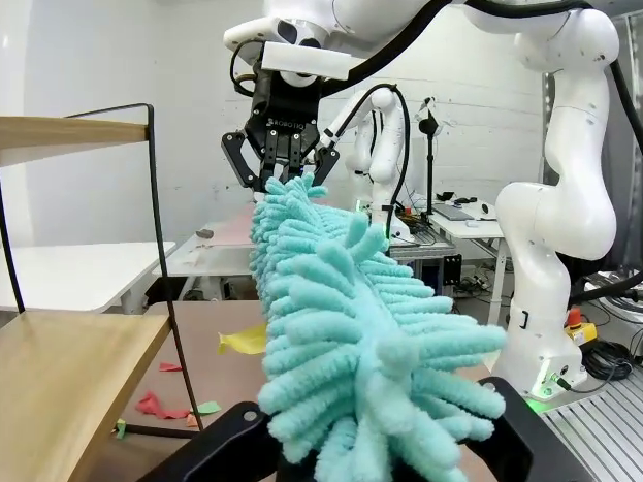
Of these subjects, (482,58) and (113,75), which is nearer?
(113,75)

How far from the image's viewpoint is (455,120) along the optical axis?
10.453 feet

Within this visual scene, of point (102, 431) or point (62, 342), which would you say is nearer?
point (102, 431)

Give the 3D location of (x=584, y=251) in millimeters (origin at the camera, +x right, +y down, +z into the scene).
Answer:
(411, 15, 483)

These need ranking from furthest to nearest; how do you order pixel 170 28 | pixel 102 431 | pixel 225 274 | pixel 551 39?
pixel 170 28, pixel 225 274, pixel 551 39, pixel 102 431

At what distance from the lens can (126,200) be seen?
2342mm

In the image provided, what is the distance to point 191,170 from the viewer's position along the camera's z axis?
3115 mm

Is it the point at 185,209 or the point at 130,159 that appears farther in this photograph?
the point at 185,209

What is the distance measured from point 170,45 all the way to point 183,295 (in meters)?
2.192

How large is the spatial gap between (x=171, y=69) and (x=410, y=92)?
2.109m

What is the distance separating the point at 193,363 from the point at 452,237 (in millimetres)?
1504

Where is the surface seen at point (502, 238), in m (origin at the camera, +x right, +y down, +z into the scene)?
(0.856, -0.011, 1.632)

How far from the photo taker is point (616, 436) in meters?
0.438

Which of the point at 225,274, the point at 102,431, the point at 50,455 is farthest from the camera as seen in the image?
the point at 225,274

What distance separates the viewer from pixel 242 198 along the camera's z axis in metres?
3.247

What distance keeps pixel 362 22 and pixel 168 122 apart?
3.044m

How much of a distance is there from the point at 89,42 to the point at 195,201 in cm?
172.7

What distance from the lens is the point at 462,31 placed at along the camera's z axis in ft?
9.783

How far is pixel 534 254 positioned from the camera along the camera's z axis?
58.4 centimetres

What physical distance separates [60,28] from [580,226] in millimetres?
2273

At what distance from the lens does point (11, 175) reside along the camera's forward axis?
1.256 metres

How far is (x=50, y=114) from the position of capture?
142.7 centimetres

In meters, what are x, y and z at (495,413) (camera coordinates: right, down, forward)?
(0.046, 0.045, 0.084)
